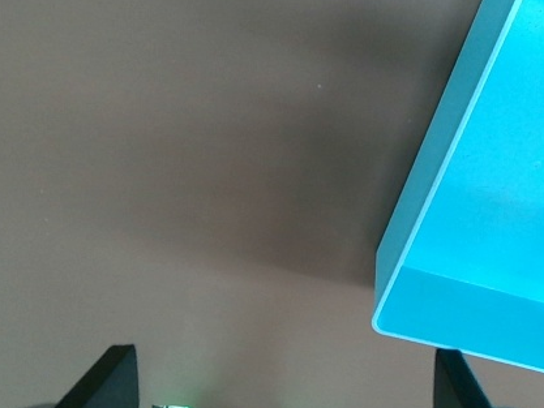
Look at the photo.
- which nearer the bin at (425, 189) or the spot at pixel (56, 84): the bin at (425, 189)
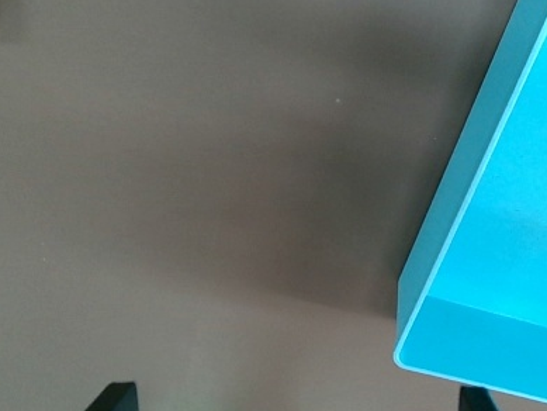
- which nearer the spot at pixel (56, 376) or the spot at pixel (28, 42): the spot at pixel (28, 42)
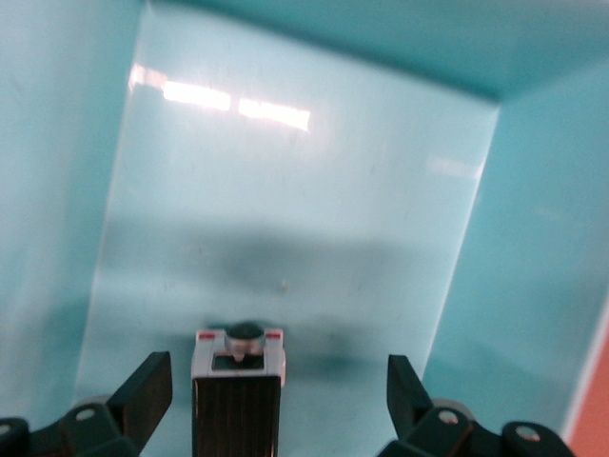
- which nearer the spot at pixel (48, 381) or the spot at pixel (40, 234): the spot at pixel (40, 234)
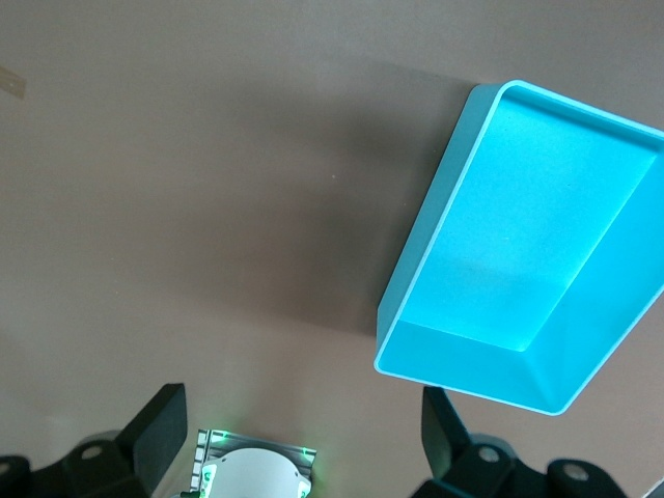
- which nearer the spot at pixel (503, 204) or the spot at pixel (242, 414): the spot at pixel (503, 204)
